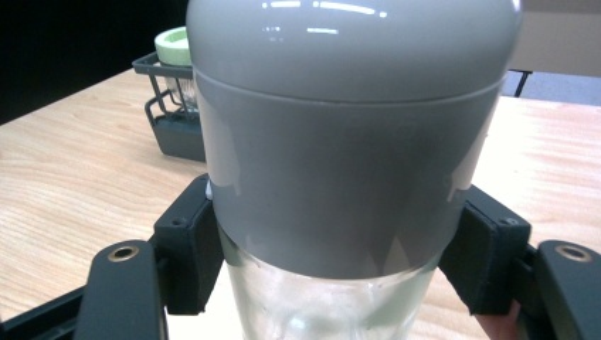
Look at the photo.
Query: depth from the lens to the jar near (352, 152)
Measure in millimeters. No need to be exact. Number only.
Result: 48
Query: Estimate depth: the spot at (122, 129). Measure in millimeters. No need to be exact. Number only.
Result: 401
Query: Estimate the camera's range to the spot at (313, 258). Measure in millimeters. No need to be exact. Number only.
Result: 60
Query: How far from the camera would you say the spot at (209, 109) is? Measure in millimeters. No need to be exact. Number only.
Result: 56
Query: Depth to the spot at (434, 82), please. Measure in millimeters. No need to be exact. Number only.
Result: 44
